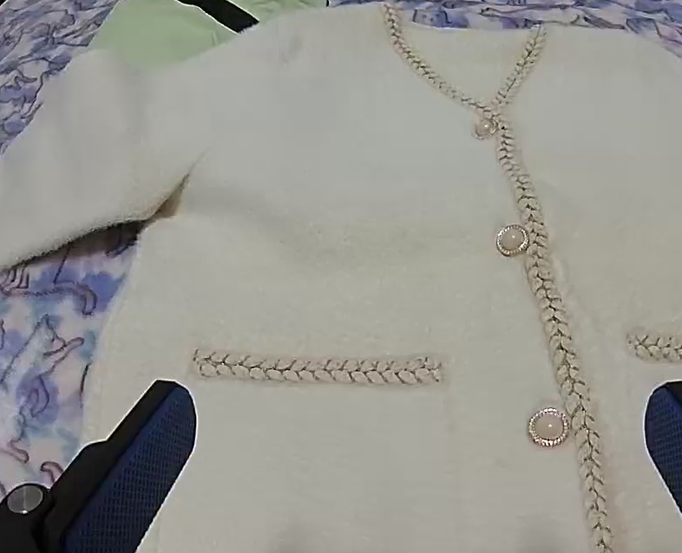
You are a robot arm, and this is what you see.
[request] does the camera sit more than 40 centimetres from the spot at pixel (398, 32)
True or false?
[reply] True
[request] does the camera sit more than 4 centimetres from the spot at pixel (667, 429)
True or false?
[reply] True
[request] does the camera sit more than 40 centimetres from the spot at pixel (152, 33)
True or false?
[reply] True
[request] does the camera sit more than 26 centimetres from the spot at pixel (411, 70)
True or false?
[reply] True
[request] does the camera sit more than 10 centimetres from the spot at pixel (220, 515)
True or false?
[reply] True
[request] does the camera sit more than 23 centimetres from the spot at pixel (275, 75)
True or false?
[reply] True
